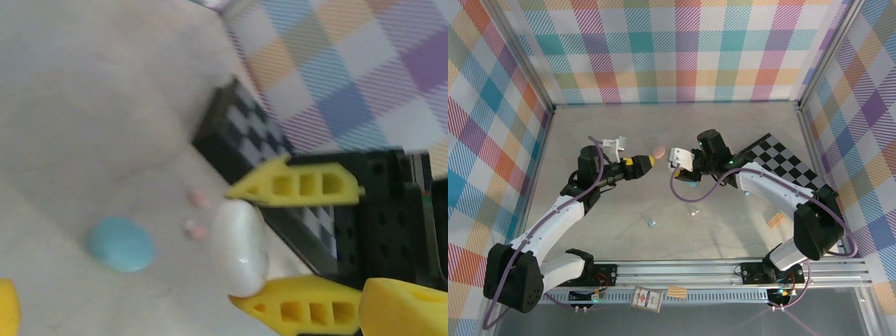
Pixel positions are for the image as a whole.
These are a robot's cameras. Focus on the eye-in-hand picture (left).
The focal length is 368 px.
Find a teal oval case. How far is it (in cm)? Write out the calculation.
Position in the image: (120, 244)
Edges: (93, 226), (150, 263)
Apparent size = √((150 - 93)² + (263 - 226)²) = 68 px
Physical size ≈ 6.2 cm
Depth = focal length × physical size / apparent size = 368 × 6.2 / 68 = 33.6 cm
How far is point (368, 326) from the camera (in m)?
0.094
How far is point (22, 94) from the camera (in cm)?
34.4
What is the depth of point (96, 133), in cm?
39.1
